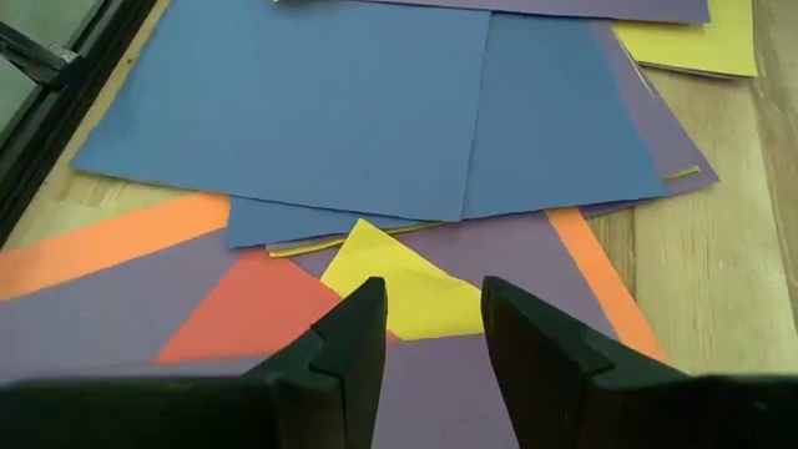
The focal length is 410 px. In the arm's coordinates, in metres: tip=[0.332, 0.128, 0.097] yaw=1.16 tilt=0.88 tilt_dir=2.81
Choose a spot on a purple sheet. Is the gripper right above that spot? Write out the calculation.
Purple sheet: at (429, 387)
Spot straight below the gripper: (442, 366)
Offset right in the image: about -0.006 m
Offset up in the image: about -0.009 m
Image right, in the arm's axes = (cos(yaw), sin(yaw)) = (cos(1.16), sin(1.16)) = (0.399, 0.917)
Image up, in the arm's axes = (-sin(yaw), cos(yaw)) = (-0.917, 0.399)
Move = offset right * image right + offset up * image up = -0.006 * (0.399, 0.917) + (-0.009) * (-0.917, 0.399) = (0.006, -0.009) m
Goal = tip + move = (0.332, 0.128) + (0.006, -0.009) = (0.338, 0.119) m
Length of the move = sqrt(0.006^2 + (-0.009)^2) = 0.011 m
Lined up (within 0.02 m)? 0.011 < 0.02, so yes
